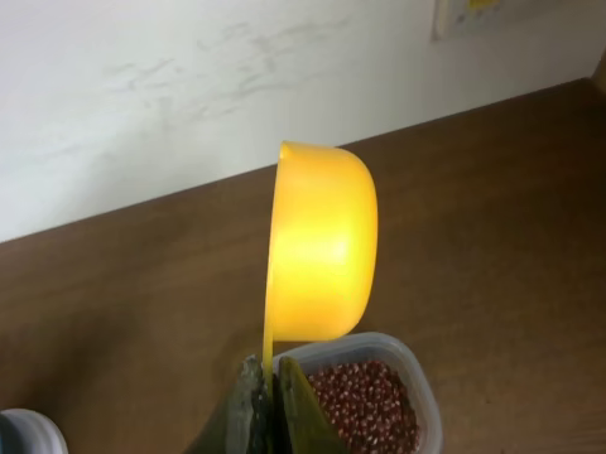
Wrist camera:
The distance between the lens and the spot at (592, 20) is 20.4 inches.
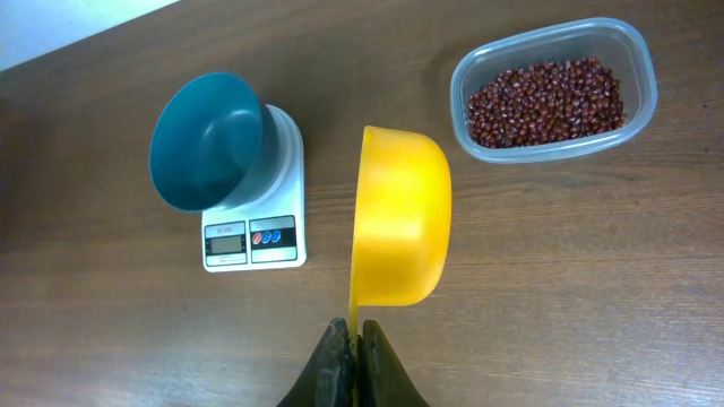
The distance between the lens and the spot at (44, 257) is 25.4 inches.
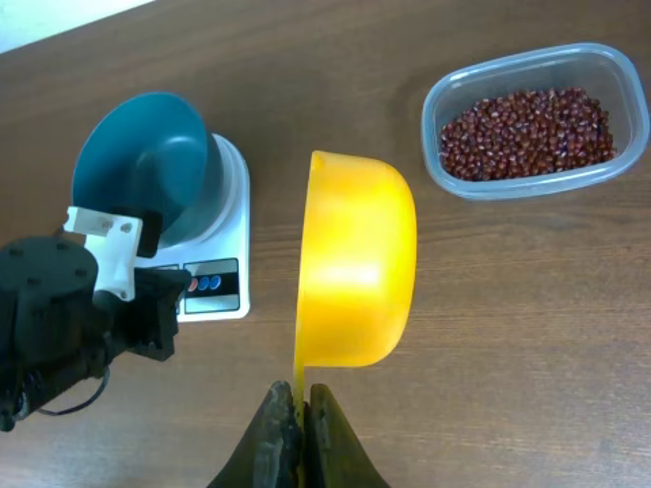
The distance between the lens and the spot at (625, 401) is 13.8 inches.
